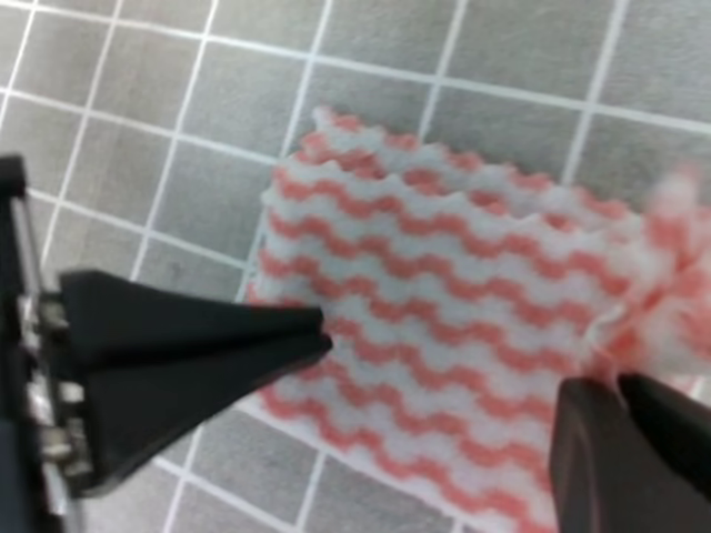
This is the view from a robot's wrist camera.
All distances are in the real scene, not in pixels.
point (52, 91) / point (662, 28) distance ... 23 cm
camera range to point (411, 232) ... 21 cm
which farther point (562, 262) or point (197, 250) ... Point (197, 250)
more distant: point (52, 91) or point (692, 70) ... Point (52, 91)
